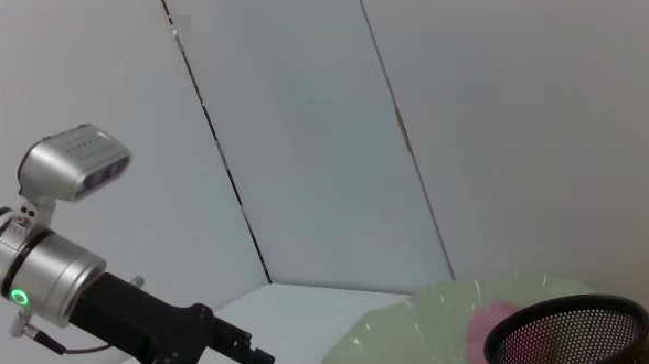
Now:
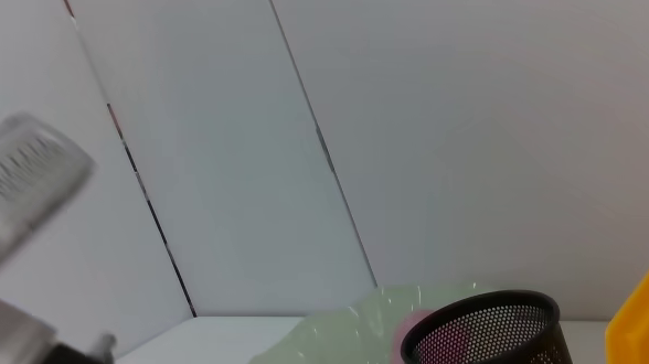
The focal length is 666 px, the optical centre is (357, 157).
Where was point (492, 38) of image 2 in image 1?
[588, 23]
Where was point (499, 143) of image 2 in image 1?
[589, 133]
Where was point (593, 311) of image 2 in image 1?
out of view
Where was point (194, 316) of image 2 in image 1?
[270, 282]
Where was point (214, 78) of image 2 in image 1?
[295, 54]
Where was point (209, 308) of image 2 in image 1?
[285, 275]
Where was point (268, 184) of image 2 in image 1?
[345, 161]
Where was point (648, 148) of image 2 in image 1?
out of view
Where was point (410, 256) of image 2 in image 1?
[487, 241]
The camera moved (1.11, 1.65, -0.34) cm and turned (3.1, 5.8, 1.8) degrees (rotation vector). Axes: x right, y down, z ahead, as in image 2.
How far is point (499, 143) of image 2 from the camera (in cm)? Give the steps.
In image 1: (589, 133)
Lens distortion: small
Without the rotation = (589, 133) rotated by (-3.1, -5.8, -1.8) degrees = (515, 163)
Disparity in y = 163 - 143 = 20 px
Pixels from centre = 163 - 157 = 6 px
Depth = (focal length * move down - pixels from centre * move ahead) / disparity = (666 * 1.65 - 6 * (-0.34)) / 20 = (1098.9 - (-2.04)) / 20 = 1100.94 / 20 = 55.0 cm
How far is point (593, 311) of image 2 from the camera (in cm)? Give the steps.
In image 1: out of view, so can't triangulate
Estimated depth ≈ 53.8 cm
